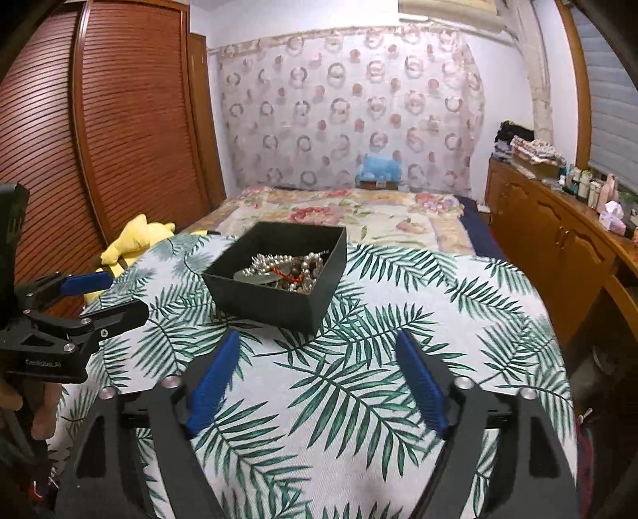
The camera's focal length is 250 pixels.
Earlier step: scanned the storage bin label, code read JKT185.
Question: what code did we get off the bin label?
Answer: JKT185

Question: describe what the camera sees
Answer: A bedroom with an open dark box of beaded jewelry on a leaf-print surface, a bed and curtained window behind it, and black gripper jaws with blue pads in the foreground.

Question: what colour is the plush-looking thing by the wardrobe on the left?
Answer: yellow

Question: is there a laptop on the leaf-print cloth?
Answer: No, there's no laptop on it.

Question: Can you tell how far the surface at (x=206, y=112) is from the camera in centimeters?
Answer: 177.4 cm

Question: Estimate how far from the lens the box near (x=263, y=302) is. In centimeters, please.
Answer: 23.3 cm

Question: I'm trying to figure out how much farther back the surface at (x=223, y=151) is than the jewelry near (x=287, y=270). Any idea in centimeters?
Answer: 183.8 cm

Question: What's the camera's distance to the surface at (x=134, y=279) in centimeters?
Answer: 35.3 cm

